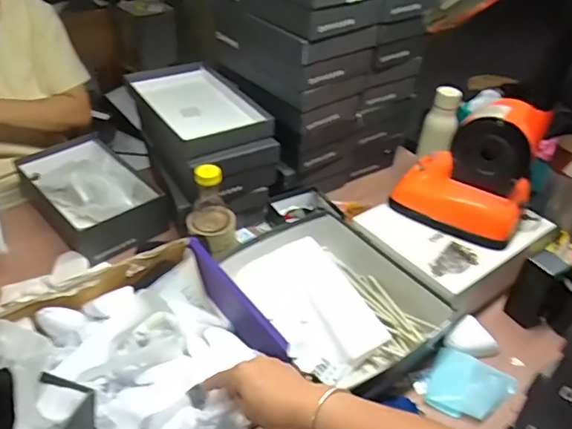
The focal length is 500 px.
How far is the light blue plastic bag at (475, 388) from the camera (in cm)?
74.2
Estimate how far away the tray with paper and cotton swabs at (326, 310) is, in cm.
82.6
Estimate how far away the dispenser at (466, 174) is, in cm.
85.1
